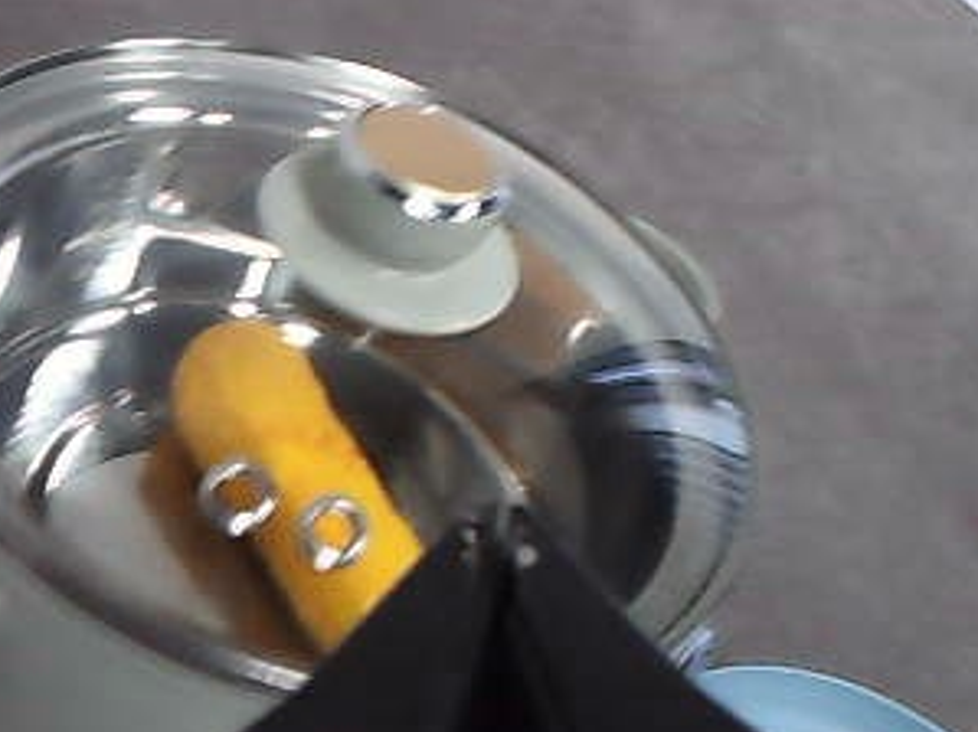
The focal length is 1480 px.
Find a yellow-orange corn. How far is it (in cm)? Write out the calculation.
Location: (296, 472)
Edges: (213, 521), (358, 439)
Span in the image = sqrt((358 - 213)**2 + (521 - 439)**2) = 167 px
Actual span ~ 4.9 cm
Depth = focal length * actual span / span in the image = 1480 * 4.9 / 167 = 43.4 cm
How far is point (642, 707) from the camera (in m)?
0.093
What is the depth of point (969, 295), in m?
0.822
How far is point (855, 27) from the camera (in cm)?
106.0
